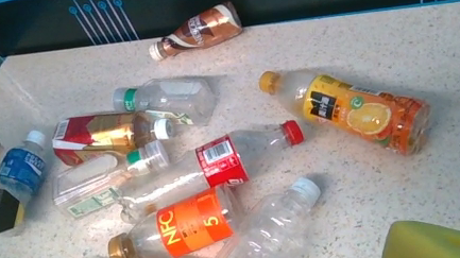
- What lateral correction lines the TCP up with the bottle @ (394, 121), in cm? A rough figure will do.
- Right 23 centimeters
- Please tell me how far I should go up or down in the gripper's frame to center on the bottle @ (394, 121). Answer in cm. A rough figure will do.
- Down 15 centimeters
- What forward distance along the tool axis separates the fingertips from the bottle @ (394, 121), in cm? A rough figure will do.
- 31 centimeters
